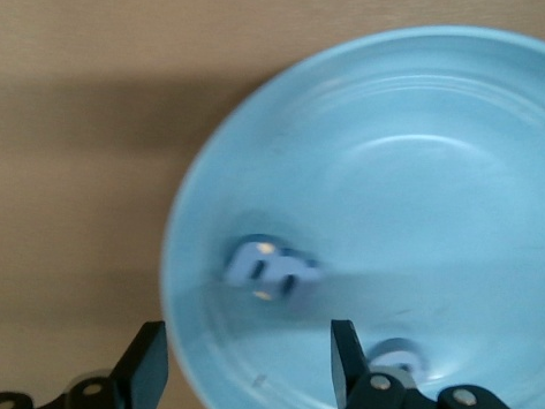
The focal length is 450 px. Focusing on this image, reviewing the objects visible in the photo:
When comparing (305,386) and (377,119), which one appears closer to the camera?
(377,119)

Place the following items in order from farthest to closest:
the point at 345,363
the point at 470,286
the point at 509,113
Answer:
the point at 470,286 > the point at 509,113 > the point at 345,363

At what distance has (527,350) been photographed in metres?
0.196

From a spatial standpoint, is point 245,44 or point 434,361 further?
point 434,361

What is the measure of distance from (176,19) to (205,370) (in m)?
0.144

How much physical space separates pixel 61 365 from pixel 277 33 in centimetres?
18.4

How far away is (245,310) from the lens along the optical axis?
0.199 metres

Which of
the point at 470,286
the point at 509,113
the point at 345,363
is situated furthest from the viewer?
the point at 470,286

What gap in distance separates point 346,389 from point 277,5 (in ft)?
0.437

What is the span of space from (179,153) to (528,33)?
0.143 meters

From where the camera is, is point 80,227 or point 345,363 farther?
point 80,227

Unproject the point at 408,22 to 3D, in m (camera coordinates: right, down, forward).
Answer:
(0.051, -0.069, 0.163)

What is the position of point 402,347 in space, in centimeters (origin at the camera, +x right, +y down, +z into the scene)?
(5.7, 6.2, 19.7)

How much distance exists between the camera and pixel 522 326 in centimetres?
19.4

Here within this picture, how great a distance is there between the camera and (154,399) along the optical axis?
14.5cm

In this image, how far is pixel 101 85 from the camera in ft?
0.581

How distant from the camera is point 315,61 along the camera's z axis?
5.70 inches

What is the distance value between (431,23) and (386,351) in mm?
137

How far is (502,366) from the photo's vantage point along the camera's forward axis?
0.655 ft

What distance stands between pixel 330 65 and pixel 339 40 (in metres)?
0.025

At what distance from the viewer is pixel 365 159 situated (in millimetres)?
177

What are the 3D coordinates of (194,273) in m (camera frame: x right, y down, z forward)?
(-0.032, 0.028, 0.185)

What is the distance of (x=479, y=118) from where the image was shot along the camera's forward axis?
0.168 meters
